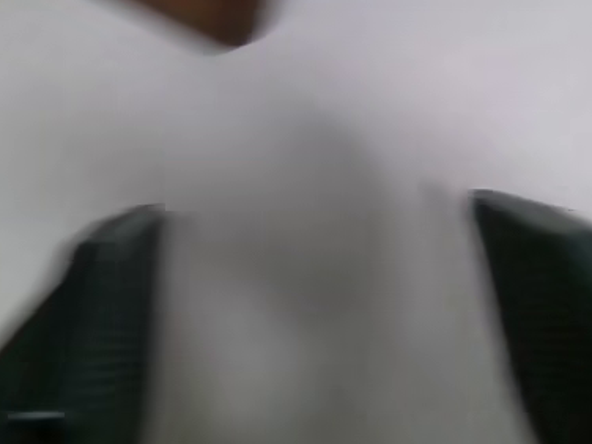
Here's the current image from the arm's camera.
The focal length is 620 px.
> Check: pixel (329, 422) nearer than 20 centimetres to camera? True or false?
true
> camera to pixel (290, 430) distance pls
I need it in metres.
Around 0.096 metres.
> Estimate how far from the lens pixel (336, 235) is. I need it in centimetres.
11.4 centimetres or so.
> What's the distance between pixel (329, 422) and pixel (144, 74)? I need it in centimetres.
Straight line: 7.5 centimetres.
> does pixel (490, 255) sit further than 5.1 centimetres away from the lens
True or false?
true
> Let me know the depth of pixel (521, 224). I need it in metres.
The camera is 0.088 metres from pixel (521, 224).
